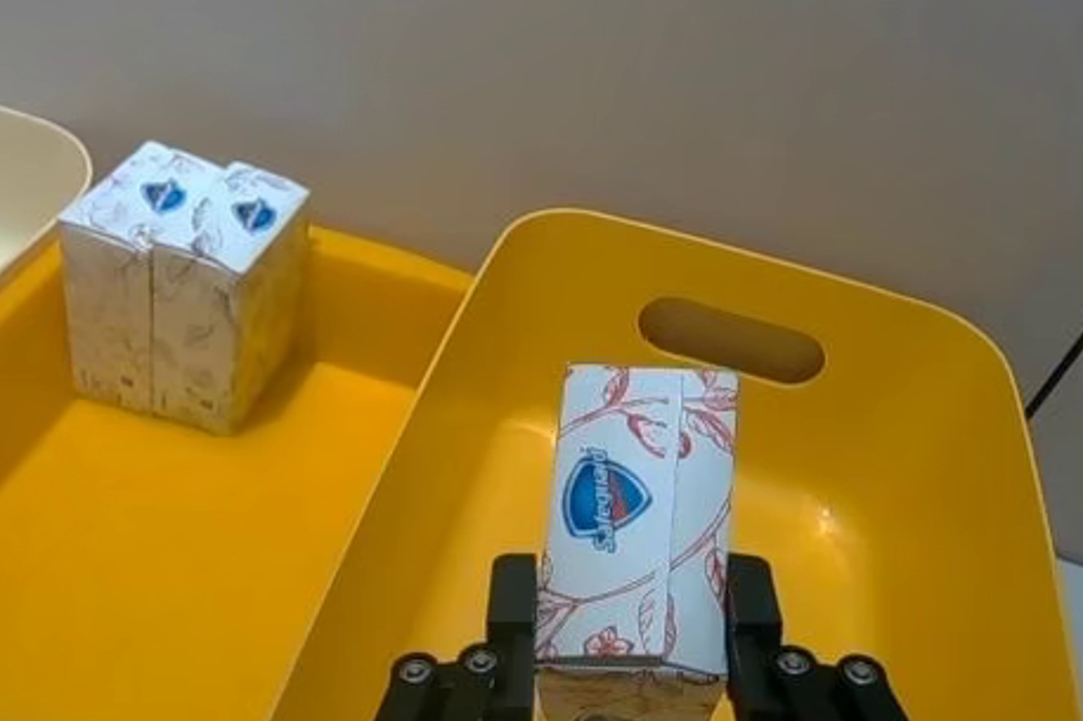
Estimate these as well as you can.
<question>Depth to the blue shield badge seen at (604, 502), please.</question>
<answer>~16.5 centimetres.</answer>
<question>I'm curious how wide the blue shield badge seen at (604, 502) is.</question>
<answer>~1.3 centimetres.</answer>
